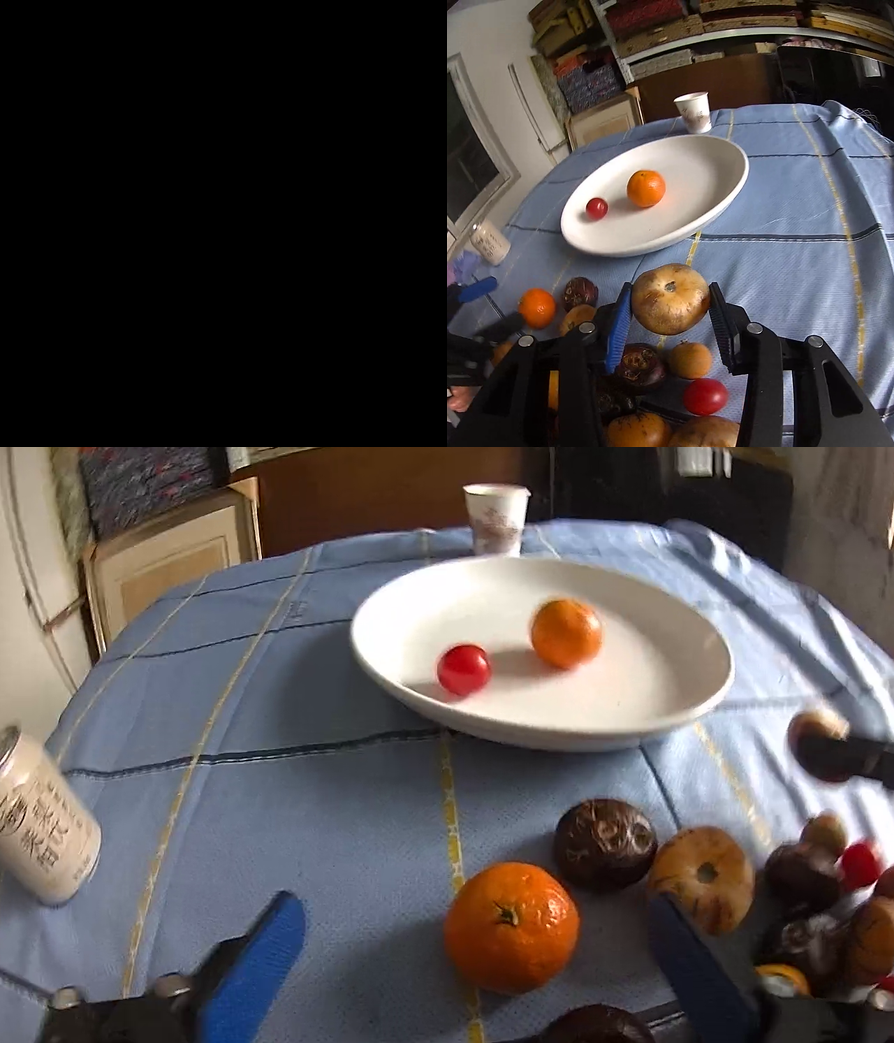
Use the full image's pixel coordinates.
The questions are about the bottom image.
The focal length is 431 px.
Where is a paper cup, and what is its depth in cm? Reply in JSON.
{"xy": [495, 518], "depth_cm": 41.1}
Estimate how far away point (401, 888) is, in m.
0.173
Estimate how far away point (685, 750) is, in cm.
22.7
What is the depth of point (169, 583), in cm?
95.4
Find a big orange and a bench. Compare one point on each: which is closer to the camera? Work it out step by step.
Big orange: at (513, 928), depth ≈ 12.4 cm
Bench: at (314, 806), depth ≈ 20.4 cm
Compare the depths: 12.4 < 20.4
Closer: big orange
